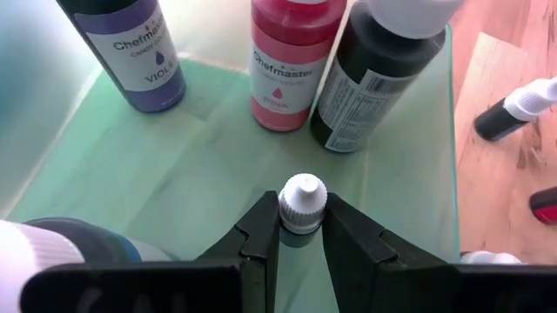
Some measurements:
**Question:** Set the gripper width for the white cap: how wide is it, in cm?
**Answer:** approx. 1.5 centimetres

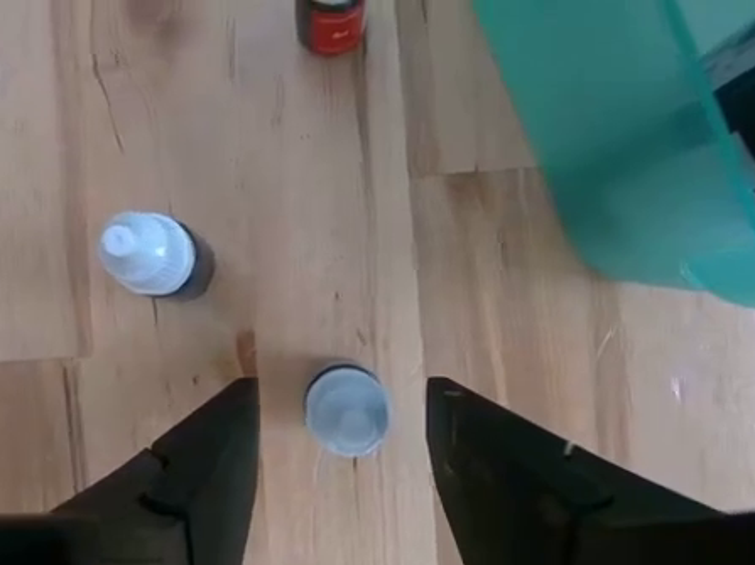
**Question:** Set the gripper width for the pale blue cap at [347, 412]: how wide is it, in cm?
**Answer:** approx. 1.7 centimetres

